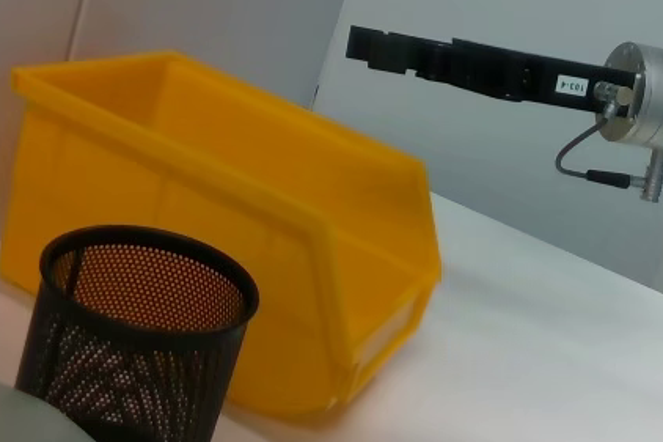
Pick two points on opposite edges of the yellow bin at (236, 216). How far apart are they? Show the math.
Actual size ≈ 24.0 cm
Edge pixels: (18, 145), (418, 323)
Size in the image = √((418 - 18)² + (323 - 145)²) = 438 px
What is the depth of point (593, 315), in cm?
76.1
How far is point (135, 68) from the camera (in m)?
0.57
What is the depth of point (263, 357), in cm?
47.3
